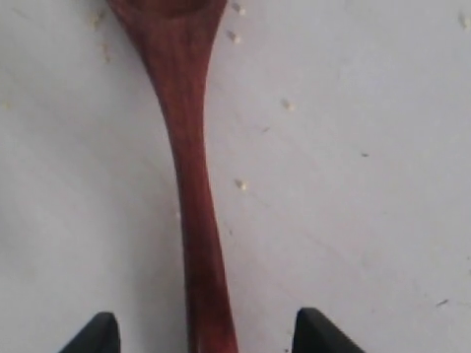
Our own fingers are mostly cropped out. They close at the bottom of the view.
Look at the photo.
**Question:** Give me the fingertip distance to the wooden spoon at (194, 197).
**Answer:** Approximately 40 millimetres.

